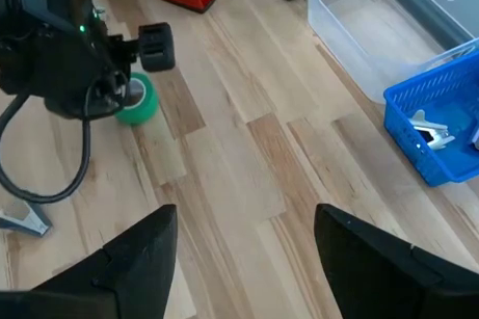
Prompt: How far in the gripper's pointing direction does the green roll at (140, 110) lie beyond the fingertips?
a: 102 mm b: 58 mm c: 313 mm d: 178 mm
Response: c

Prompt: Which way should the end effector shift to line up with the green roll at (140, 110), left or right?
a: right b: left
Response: b

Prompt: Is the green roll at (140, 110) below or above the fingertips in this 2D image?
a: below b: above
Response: b

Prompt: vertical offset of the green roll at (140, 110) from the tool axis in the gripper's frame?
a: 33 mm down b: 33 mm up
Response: a

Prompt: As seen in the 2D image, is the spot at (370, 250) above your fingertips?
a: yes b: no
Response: b

